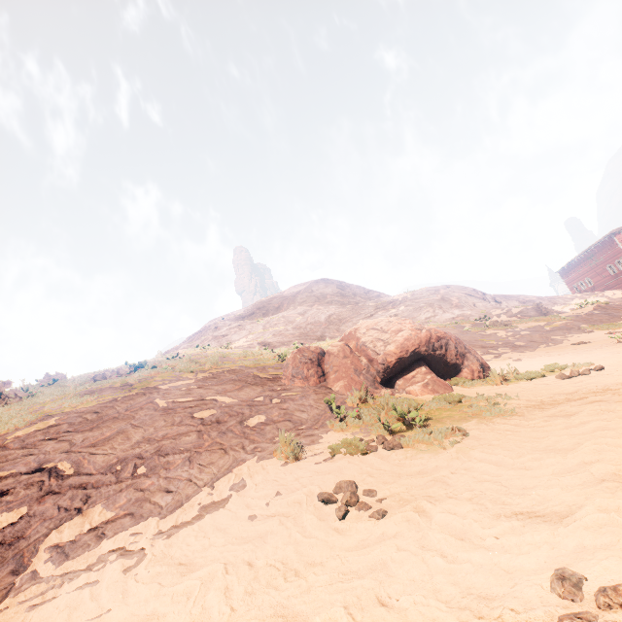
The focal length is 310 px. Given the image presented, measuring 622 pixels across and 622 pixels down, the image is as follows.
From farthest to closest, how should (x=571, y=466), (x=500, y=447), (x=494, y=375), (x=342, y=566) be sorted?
(x=494, y=375) > (x=500, y=447) > (x=571, y=466) > (x=342, y=566)

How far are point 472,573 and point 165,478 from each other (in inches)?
171

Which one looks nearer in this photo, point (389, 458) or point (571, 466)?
point (571, 466)

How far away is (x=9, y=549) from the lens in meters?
3.68

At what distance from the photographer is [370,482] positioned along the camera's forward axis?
12.4ft

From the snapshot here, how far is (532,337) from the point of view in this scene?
14461 mm

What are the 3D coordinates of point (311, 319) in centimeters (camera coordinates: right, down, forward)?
(5, 87, 3272)

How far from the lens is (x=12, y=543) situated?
3.75m

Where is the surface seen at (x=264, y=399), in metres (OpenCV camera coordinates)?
(-1.08, 2.09, 7.30)

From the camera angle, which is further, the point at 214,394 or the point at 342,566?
the point at 214,394

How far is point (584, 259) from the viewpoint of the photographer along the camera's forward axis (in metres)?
53.8

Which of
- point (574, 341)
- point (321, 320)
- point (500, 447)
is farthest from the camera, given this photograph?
point (321, 320)

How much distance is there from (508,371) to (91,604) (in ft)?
28.2

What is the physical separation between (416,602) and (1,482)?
6.08 metres

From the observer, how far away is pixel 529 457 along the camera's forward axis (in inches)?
132

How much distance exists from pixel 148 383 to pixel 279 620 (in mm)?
8088

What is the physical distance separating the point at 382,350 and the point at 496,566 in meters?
6.34

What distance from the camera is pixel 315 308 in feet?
123

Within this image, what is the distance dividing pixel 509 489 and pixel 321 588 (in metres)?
1.88

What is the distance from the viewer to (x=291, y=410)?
683 cm

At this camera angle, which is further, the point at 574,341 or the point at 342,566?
the point at 574,341

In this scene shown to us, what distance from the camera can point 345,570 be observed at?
7.84 ft

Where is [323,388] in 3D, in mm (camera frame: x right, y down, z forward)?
(320, 2034, 8188)
